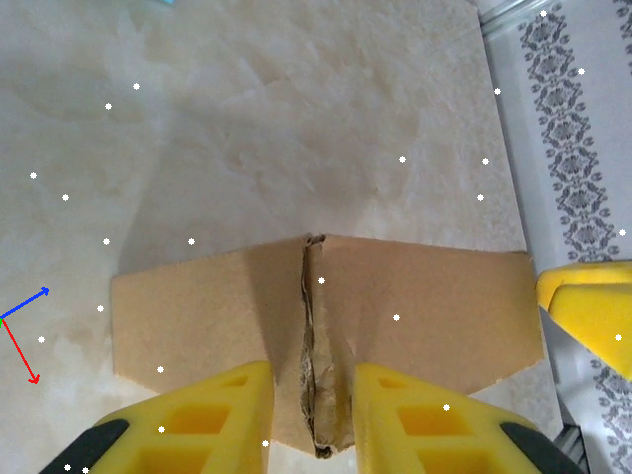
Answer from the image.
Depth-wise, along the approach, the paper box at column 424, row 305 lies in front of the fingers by 3.2 centimeters.
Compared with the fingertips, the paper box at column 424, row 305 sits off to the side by 3.5 centimeters to the right.
